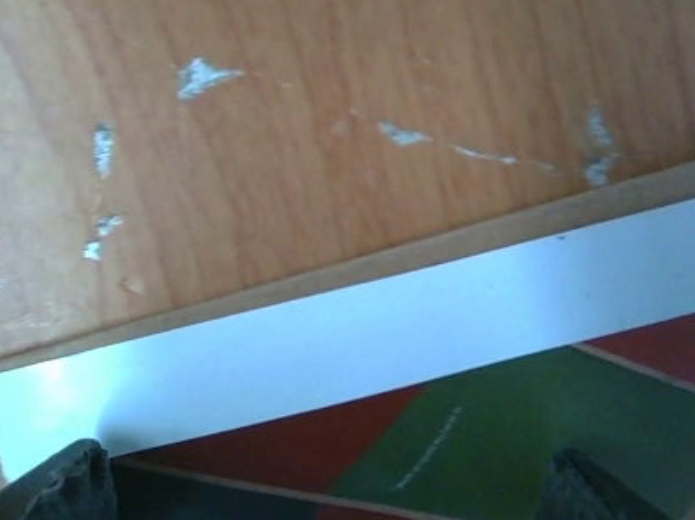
Q: Give me the depth of pixel [265, 254]. (Unit: centimetres)
A: 9.9 centimeters.
Q: Give the depth of the brown backing board at [376, 265] relative to the camera. (Unit: centimetres)
Not visible? Then just say "skip".
A: 10.0 centimeters.
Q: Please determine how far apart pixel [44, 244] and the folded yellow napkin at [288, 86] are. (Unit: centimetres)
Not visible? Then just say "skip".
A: skip
Q: Find a white margin and give the pixel. Not visible? Then just say "skip".
A: [462, 313]
